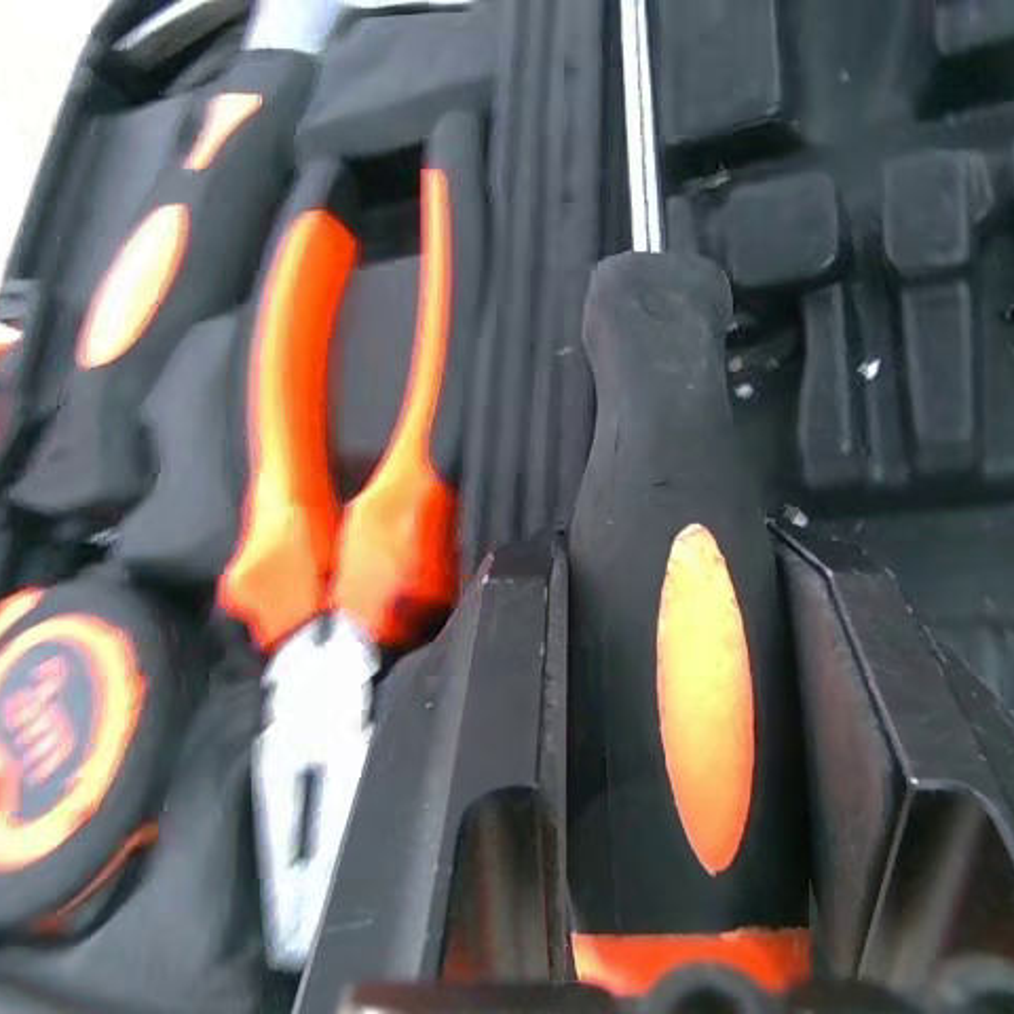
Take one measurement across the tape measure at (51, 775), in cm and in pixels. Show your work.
Physical size ≈ 6.3 cm
Endpoints: (25, 931), (87, 573)
Size in the image = √((87 − 25)² + (931 − 573)²) = 363 px
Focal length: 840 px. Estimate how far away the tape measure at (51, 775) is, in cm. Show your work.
Depth = focal length × physical size / size in the image = 840 × 6.3 / 363 = 14.6 cm
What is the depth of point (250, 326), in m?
0.164
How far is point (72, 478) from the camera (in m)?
0.169
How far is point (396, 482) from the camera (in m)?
0.136
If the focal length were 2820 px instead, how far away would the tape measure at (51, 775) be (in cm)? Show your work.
Depth = focal length × physical size / size in the image = 2820 × 6.3 / 363 = 48.9 cm
